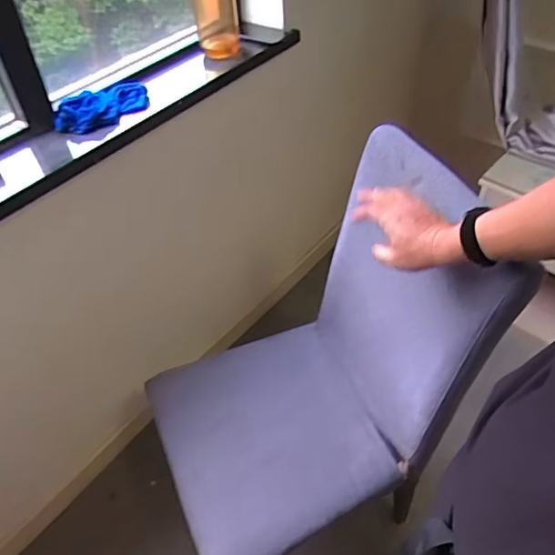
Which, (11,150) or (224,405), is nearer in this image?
(11,150)

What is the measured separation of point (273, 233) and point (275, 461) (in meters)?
0.93

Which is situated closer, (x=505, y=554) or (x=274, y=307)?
(x=505, y=554)

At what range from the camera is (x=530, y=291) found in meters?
0.72

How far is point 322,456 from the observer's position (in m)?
1.06

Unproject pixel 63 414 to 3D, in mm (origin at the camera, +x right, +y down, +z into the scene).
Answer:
(-573, 366, 1407)

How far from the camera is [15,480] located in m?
1.37

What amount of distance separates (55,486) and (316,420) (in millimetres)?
800

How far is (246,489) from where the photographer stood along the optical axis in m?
1.04

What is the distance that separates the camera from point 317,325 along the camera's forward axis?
1.23 m

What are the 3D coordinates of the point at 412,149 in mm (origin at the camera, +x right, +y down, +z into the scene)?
(230, -218, 895)

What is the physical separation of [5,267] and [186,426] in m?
0.50

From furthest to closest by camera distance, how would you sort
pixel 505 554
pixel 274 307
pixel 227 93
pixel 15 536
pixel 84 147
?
1. pixel 274 307
2. pixel 15 536
3. pixel 227 93
4. pixel 84 147
5. pixel 505 554

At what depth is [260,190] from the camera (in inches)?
65.23

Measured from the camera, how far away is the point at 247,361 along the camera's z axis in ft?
3.95

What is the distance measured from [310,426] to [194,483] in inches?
10.38

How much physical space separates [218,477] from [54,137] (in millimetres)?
748

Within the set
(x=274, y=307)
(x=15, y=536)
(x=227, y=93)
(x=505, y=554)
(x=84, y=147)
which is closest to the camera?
(x=505, y=554)

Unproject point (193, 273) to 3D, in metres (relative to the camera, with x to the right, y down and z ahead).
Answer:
(-0.256, -0.012, 1.601)

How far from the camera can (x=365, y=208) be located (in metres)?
0.79

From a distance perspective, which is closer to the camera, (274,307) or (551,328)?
(551,328)

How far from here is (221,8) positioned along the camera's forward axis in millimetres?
1296

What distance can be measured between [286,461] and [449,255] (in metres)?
0.58
